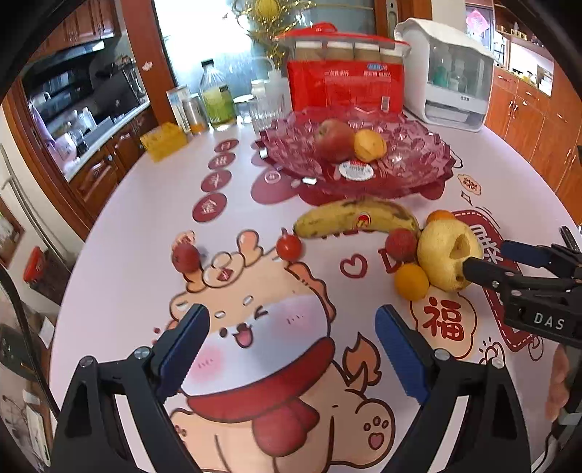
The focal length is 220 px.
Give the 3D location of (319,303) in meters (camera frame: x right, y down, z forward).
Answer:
(0.028, 0.053, 0.205)

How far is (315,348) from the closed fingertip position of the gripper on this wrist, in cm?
7.6

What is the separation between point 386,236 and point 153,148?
20.80 inches

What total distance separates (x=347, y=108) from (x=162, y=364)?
43.7 cm

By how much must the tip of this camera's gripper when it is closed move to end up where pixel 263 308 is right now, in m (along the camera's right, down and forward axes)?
(-0.025, 0.024, 0.078)

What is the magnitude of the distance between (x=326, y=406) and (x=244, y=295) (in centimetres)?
13.2

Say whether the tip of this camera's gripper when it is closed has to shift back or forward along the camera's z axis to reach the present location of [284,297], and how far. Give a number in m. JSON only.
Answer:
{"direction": "forward", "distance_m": 0.082}

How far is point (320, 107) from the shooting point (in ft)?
1.143

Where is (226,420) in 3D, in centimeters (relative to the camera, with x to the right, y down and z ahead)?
(-5.4, 14.9, 14.5)

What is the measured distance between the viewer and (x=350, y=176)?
30.9 centimetres

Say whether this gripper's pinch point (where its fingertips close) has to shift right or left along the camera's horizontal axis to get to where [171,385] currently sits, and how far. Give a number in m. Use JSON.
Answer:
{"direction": "left", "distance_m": 0.045}

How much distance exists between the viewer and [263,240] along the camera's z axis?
0.851 feet

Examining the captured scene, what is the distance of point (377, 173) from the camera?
31.6 cm

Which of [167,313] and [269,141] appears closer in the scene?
[167,313]

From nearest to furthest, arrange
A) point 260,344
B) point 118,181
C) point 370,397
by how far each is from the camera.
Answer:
point 370,397 < point 260,344 < point 118,181

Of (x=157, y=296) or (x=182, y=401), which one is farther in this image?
(x=157, y=296)

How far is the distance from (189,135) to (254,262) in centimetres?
49.3

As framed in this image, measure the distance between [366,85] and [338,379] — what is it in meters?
0.523

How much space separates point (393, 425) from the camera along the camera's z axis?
0.126 meters

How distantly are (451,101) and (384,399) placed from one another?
617mm

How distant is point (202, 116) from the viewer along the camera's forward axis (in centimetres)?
48.6

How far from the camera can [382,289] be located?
0.204m

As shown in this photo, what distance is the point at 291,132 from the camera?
33.2cm

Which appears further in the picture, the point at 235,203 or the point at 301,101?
the point at 301,101

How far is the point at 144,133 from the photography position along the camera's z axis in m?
1.410

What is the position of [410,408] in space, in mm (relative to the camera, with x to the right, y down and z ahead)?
(102, 137, 131)

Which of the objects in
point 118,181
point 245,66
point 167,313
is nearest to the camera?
point 167,313
